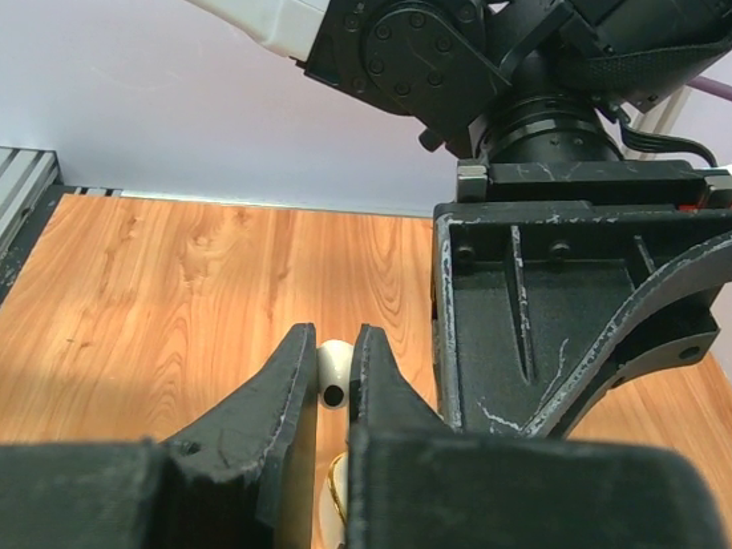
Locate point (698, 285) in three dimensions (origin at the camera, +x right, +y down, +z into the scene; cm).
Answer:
(10.1, 0.3, 17.4)

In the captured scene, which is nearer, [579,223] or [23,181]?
[579,223]

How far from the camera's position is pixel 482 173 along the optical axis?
18.0 cm

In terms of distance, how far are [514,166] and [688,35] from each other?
0.09m

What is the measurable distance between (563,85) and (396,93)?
0.225 ft

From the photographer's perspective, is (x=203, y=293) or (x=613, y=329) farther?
(x=203, y=293)

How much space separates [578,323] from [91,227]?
57.8 cm

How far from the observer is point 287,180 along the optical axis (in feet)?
2.44

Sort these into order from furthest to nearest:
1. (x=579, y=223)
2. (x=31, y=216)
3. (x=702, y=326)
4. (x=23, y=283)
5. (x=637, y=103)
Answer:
1. (x=31, y=216)
2. (x=23, y=283)
3. (x=637, y=103)
4. (x=702, y=326)
5. (x=579, y=223)

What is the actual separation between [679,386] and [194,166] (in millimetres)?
605

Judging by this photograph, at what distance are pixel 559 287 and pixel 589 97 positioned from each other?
0.10 metres

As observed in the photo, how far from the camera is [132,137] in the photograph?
0.69 m

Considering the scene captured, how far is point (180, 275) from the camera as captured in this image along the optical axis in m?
0.58

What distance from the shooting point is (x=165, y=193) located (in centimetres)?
75.4

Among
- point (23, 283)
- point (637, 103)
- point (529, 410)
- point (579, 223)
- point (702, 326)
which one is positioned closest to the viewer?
point (529, 410)

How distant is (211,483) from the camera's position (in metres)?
0.04

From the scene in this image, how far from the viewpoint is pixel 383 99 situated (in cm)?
23.3

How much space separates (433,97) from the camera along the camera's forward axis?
22.8 centimetres

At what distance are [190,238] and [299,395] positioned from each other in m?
0.56

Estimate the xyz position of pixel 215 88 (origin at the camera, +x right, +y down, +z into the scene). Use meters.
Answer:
(-0.174, -0.216, 0.655)

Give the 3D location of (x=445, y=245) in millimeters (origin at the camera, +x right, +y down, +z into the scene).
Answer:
(24, -9, 175)

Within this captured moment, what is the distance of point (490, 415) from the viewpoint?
0.15 meters

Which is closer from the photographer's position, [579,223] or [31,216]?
[579,223]
